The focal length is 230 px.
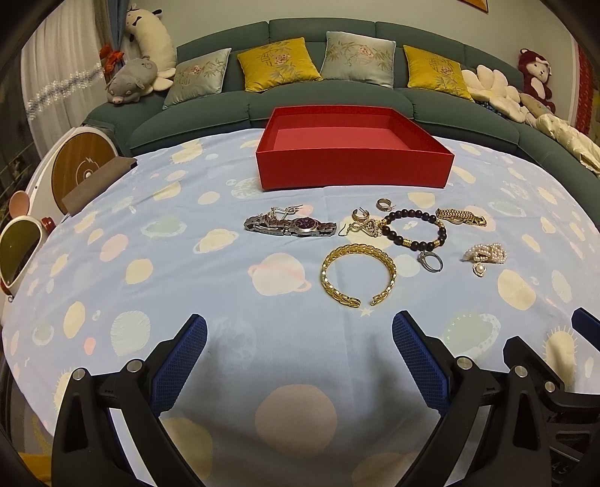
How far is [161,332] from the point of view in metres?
0.15

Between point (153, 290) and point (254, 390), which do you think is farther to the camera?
point (153, 290)

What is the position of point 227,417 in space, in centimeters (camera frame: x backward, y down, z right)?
(-10.8, 9.9, -4.4)

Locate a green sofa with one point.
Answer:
(337, 101)

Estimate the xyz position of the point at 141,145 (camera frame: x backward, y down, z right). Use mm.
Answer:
(-894, -548, -819)

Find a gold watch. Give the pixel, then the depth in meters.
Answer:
(461, 217), 0.210 meters

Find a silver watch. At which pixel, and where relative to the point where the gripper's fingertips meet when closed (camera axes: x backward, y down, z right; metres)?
(296, 226), offset (-0.083, -0.058, -0.005)

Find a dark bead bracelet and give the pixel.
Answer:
[414, 230]

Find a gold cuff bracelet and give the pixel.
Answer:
(356, 275)

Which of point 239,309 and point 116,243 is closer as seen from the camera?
point 239,309

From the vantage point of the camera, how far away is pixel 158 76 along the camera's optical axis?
981 millimetres

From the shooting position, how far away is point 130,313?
15.9cm

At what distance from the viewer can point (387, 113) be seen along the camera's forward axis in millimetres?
388

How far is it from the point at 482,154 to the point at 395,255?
404mm

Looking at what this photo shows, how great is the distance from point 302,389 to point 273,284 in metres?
0.08

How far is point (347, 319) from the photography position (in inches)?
5.97

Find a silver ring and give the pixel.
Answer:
(431, 260)

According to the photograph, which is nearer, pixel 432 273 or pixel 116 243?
pixel 432 273

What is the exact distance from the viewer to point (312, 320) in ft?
0.50

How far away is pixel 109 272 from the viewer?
0.638 feet

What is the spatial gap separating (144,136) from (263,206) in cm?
111.9

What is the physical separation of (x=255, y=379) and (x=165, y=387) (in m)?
0.07

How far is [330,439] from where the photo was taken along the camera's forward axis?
97mm
